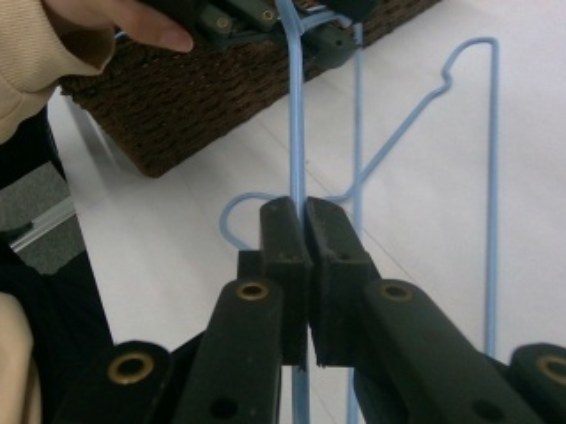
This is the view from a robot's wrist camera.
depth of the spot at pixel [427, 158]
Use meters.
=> The estimated depth of the spot at pixel [427, 158] from the camera is 0.303 m.
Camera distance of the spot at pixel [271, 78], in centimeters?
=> The spot at pixel [271, 78] is at a depth of 36.0 cm.
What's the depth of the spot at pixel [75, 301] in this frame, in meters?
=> Relative to the camera, the spot at pixel [75, 301] sits at a depth of 0.411 m.
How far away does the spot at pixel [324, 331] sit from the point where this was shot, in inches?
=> The spot at pixel [324, 331] is at a depth of 3.1 in.
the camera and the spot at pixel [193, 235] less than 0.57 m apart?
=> Yep.
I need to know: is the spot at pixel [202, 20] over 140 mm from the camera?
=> Yep.
